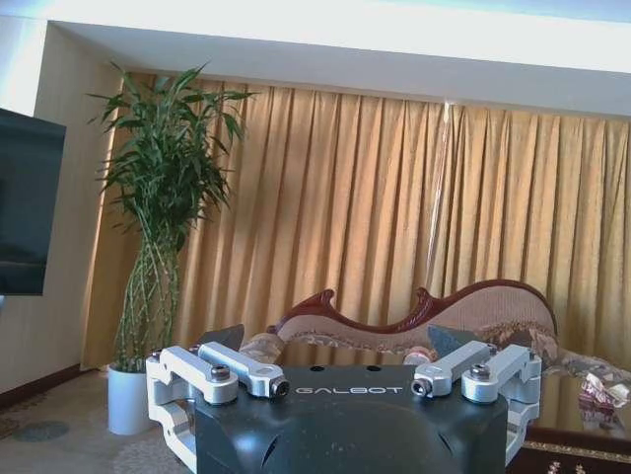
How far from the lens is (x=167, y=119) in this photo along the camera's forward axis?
2251 mm

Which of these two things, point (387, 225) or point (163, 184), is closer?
point (163, 184)

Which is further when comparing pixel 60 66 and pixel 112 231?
pixel 112 231

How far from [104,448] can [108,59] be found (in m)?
2.46

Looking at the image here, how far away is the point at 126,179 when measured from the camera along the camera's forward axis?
2214mm

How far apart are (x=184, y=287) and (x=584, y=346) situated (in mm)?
2932

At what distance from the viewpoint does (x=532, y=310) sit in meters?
2.23

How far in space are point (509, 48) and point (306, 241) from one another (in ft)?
5.74

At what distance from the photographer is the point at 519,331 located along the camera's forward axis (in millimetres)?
2030

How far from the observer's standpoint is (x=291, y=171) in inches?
116.12

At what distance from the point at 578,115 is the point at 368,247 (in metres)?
1.84

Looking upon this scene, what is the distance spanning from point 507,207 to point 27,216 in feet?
10.18

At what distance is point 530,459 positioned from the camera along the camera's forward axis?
0.72 m

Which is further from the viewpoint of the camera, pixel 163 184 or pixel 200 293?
pixel 200 293

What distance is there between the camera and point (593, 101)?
8.085 feet

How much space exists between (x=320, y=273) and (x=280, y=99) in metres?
1.36

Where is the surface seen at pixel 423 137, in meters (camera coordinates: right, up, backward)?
(0.800, 0.781, -2.905)

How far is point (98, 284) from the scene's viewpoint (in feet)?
9.55

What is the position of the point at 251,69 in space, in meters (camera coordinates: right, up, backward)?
(-0.434, 1.153, -2.590)

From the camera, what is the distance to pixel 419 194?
9.460 feet

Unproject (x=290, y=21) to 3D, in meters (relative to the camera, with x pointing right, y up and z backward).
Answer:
(-0.148, 1.238, -2.168)
